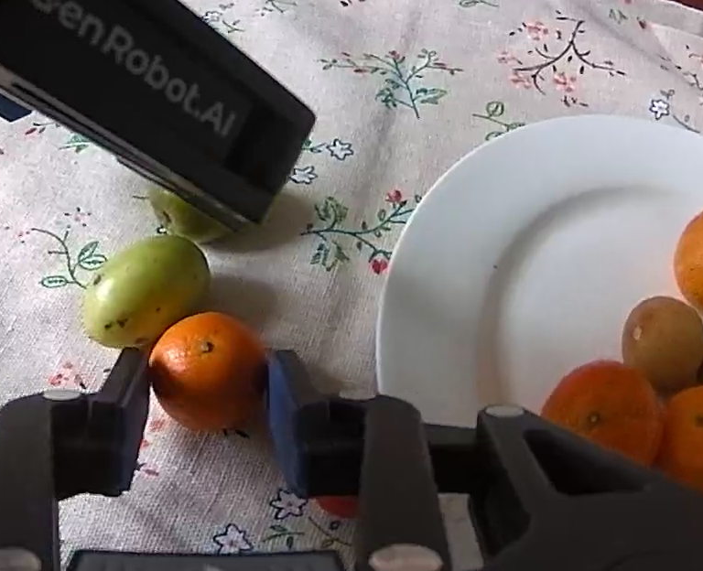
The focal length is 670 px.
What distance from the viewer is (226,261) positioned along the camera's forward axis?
20.3 cm

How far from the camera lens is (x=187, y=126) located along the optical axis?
0.274ft

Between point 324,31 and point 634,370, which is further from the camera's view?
point 324,31

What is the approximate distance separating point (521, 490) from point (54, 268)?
0.548 ft

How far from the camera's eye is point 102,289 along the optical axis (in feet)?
0.562

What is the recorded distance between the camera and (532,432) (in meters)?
0.091

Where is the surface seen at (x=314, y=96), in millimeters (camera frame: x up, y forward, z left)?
(72, 253, 13)

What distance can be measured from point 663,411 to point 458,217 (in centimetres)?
8.7

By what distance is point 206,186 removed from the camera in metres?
0.091

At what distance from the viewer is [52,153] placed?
226mm

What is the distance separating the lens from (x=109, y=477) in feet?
0.326

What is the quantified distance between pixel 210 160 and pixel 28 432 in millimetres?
44

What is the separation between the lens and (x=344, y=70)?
0.262 m

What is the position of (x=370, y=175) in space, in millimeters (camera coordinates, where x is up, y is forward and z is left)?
(37, 232, -7)

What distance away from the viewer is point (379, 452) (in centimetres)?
8.6

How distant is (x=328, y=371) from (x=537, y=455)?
0.337 feet

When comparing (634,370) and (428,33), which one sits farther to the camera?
(428,33)

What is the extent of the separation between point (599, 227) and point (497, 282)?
0.160ft

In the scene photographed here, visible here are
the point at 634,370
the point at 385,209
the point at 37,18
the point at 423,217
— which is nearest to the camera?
the point at 37,18

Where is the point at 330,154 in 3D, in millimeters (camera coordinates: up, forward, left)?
(45, 234, 7)

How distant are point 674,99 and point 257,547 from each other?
240 mm

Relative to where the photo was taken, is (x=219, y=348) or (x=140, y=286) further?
(x=140, y=286)

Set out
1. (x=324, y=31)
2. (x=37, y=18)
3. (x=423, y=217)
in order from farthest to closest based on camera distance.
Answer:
(x=324, y=31)
(x=423, y=217)
(x=37, y=18)
